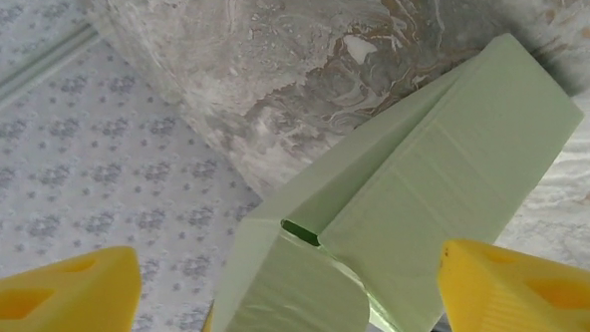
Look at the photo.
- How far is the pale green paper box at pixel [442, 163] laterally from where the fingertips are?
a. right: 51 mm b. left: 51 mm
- a
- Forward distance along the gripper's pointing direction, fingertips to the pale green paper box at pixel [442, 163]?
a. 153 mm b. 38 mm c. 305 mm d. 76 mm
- b
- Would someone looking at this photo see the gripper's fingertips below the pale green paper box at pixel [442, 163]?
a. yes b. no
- a
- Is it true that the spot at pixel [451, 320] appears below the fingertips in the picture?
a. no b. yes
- b
